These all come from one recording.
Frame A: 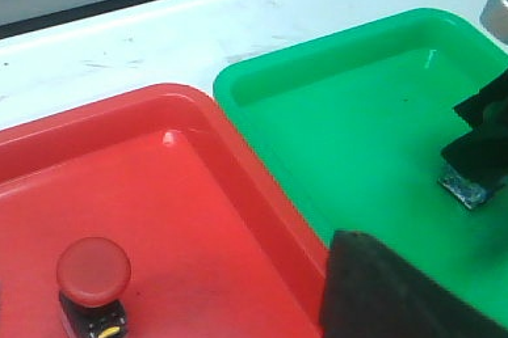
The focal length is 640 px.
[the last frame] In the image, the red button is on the left.
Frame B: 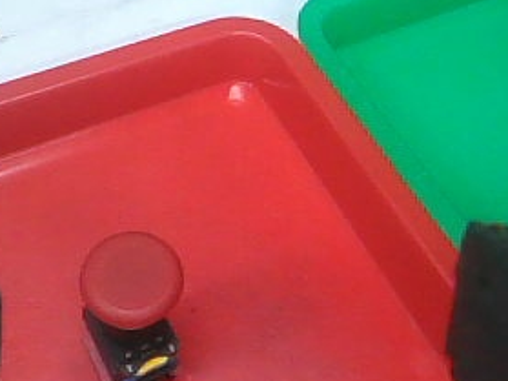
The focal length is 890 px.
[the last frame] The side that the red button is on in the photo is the left.
